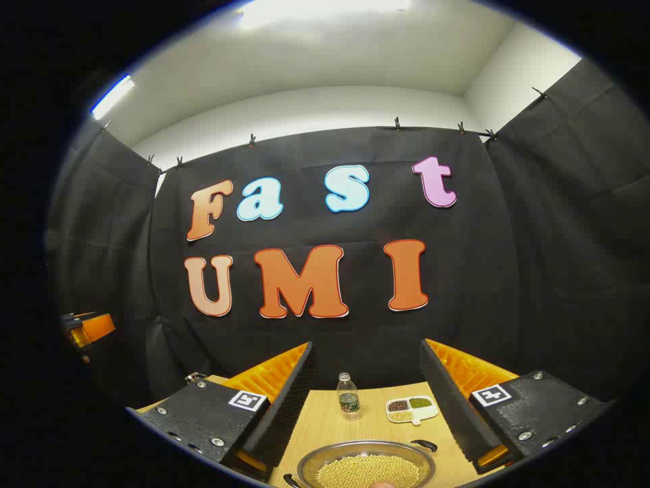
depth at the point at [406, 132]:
99 centimeters
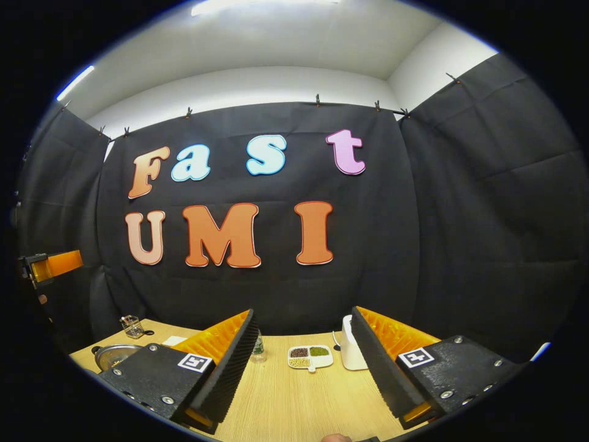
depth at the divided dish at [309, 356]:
52 centimeters
